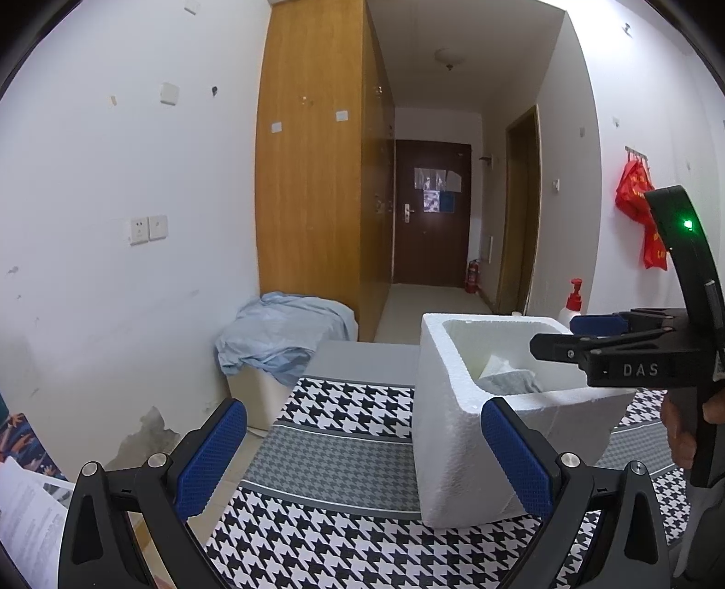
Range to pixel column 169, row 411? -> 833 mm
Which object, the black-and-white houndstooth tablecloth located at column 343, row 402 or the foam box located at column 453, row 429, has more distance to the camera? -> the black-and-white houndstooth tablecloth
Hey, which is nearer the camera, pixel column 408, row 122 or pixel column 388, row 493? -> pixel column 388, row 493
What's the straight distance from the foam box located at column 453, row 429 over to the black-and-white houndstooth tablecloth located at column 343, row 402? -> 270 mm
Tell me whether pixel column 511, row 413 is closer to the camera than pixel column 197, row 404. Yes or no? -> yes
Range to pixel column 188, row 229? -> 952 mm
